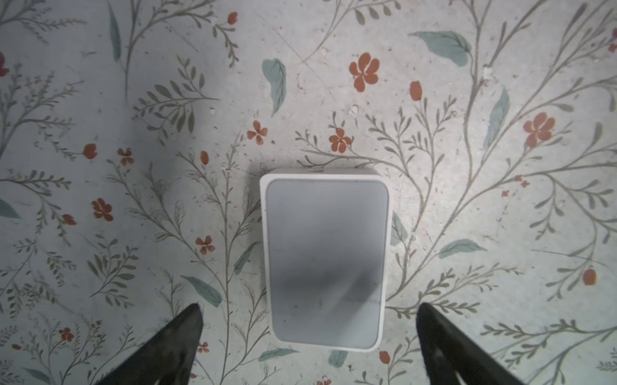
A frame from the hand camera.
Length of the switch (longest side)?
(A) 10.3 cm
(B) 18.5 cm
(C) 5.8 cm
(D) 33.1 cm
(A)
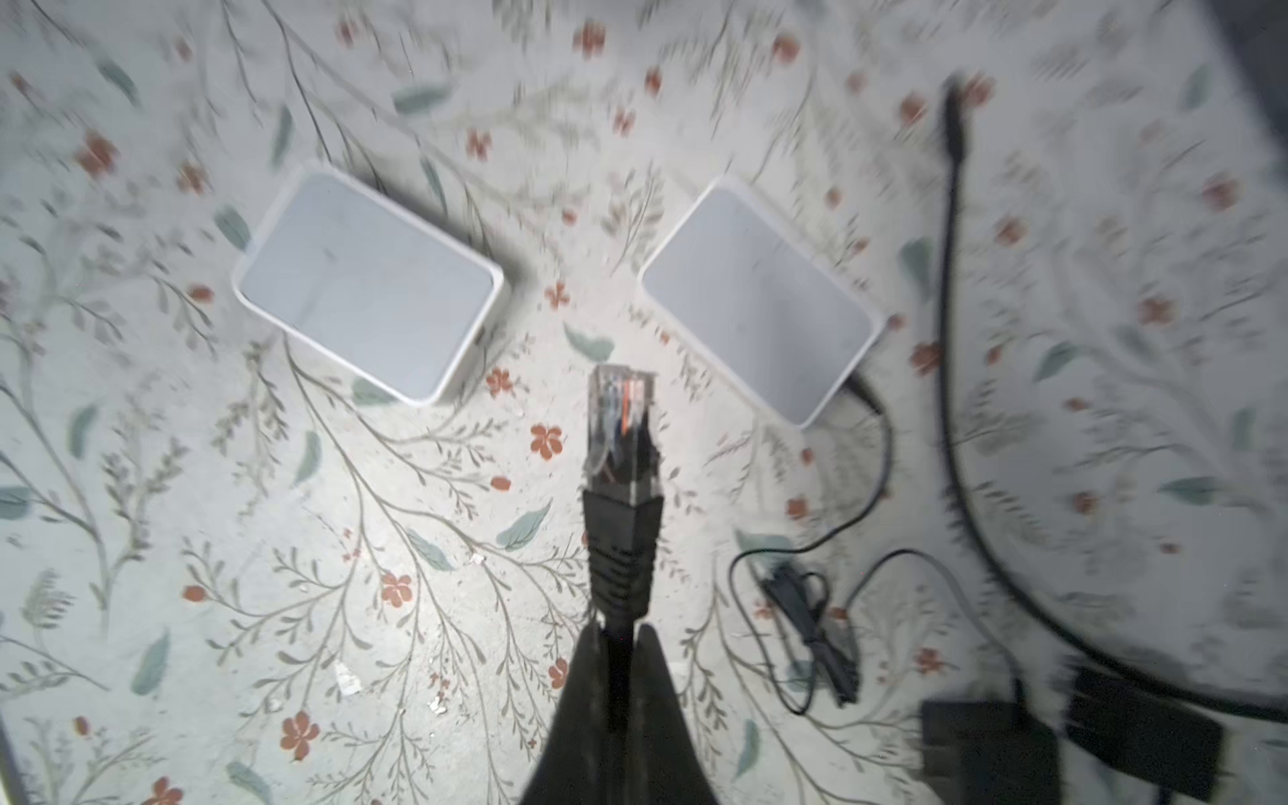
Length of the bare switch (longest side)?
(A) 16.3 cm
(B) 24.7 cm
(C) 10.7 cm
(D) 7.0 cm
(C)
